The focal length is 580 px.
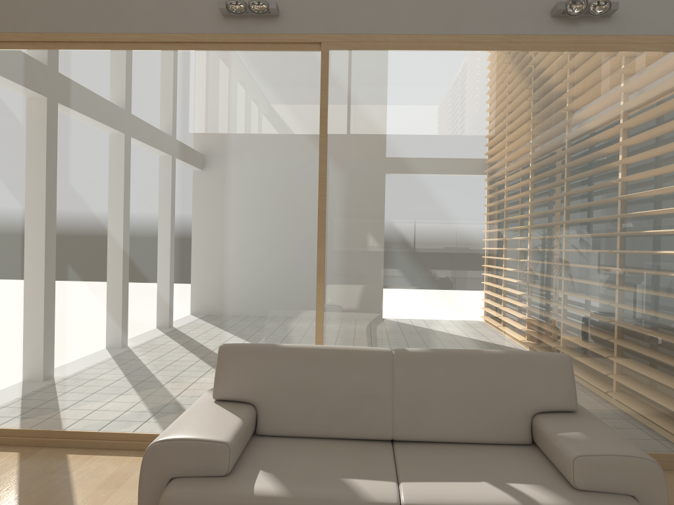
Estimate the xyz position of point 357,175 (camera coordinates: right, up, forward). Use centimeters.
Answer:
(13, 49, 371)

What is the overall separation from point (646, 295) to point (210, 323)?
276cm

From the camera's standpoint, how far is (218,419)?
8.50 ft

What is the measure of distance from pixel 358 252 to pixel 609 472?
1.92m

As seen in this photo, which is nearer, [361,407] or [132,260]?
[361,407]

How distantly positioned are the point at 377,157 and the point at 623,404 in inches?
86.1

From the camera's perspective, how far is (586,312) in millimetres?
3653

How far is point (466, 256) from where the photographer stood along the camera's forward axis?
368 cm

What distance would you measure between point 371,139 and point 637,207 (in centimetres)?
171

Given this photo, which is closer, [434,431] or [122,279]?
[434,431]

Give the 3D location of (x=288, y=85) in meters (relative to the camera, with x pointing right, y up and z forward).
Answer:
(-0.31, 1.07, 3.75)

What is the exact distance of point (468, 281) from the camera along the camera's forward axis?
12.1ft

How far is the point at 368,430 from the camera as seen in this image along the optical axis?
2774 mm

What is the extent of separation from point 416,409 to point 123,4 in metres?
3.09

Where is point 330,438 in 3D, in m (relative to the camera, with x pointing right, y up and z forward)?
(-0.03, -0.89, 2.80)

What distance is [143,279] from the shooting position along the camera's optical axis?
3804 mm

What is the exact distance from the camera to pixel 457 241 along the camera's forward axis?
369 centimetres

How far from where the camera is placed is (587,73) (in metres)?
3.64

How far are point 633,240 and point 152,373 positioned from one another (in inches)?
125

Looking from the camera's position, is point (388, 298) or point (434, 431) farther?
point (388, 298)

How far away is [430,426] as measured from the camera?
2768mm
